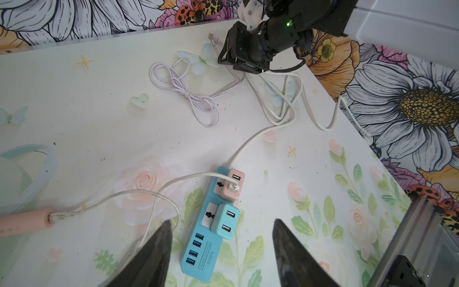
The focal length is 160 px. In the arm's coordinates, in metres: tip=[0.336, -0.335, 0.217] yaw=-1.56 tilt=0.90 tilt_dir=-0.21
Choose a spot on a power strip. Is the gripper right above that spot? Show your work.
Power strip: at (210, 258)
Spot straight below the gripper: (193, 218)
Error right in the picture ≈ 0.026 m
Error up in the picture ≈ -0.051 m
Picture right, in the arm's axes = (cos(yaw), sin(yaw)) = (cos(-1.56), sin(-1.56)) = (0.011, -1.000)
Picture up, in the arm's axes = (-sin(yaw), cos(yaw)) = (1.000, 0.011)
Move = error right * picture right + error up * picture up = 0.026 * (0.011, -1.000) + (-0.051) * (1.000, 0.011) = (-0.051, -0.027) m
Goal = tip + move = (0.336, -0.335) + (-0.051, -0.027) = (0.285, -0.362) m
Length of the move = sqrt((-0.051)^2 + (-0.027)^2) = 0.058 m
Lined up (within 0.02 m)? 0.058 >= 0.02, so no
